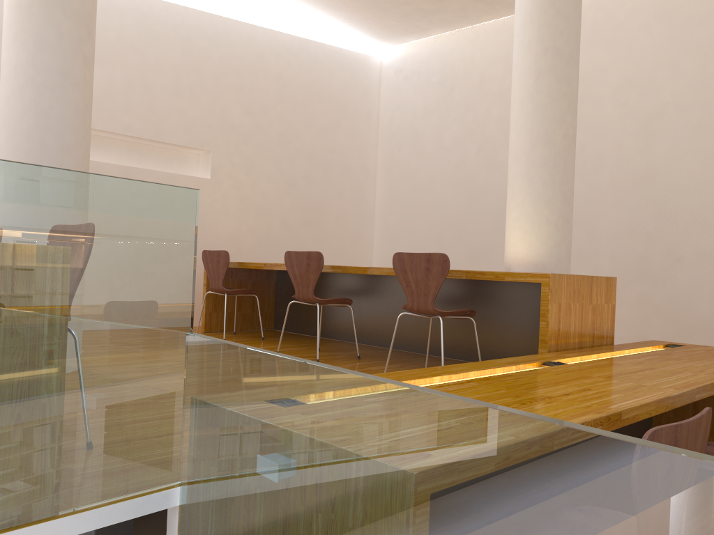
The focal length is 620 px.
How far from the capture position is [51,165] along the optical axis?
9.94 ft

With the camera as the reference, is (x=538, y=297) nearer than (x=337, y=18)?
Yes

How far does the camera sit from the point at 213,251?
15.7 ft

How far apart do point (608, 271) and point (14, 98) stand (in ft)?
15.0

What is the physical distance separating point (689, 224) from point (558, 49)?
1957 mm

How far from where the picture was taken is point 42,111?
9.86 ft

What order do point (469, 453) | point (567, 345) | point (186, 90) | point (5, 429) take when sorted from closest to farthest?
point (469, 453)
point (5, 429)
point (567, 345)
point (186, 90)

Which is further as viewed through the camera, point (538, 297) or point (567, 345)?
point (538, 297)

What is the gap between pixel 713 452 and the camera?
214 centimetres

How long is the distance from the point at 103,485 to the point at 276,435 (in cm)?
50

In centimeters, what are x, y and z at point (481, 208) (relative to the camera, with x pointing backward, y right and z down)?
(-628, 126, -60)

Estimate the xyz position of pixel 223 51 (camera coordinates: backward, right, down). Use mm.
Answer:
(-5856, -1265, -2050)

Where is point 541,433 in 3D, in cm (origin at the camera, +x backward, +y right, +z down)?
(-79, 24, 21)

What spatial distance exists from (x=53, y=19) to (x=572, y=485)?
322 cm

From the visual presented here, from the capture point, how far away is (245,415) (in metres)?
1.36

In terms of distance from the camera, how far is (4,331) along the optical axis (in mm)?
1277

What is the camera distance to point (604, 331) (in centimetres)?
341

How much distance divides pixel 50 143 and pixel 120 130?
228 cm

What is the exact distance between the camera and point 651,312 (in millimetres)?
5064

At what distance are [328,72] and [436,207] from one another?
191cm

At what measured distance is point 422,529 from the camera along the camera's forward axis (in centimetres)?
94

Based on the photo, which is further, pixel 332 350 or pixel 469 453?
pixel 332 350

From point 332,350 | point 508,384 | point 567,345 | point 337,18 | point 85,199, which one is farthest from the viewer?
point 337,18
